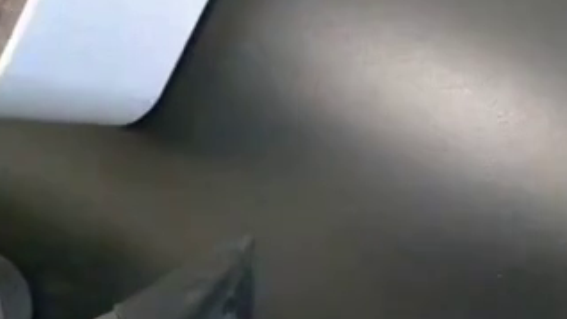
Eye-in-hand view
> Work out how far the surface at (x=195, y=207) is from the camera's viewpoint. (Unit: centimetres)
24.5 centimetres
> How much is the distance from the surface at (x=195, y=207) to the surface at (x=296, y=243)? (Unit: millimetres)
48 millimetres
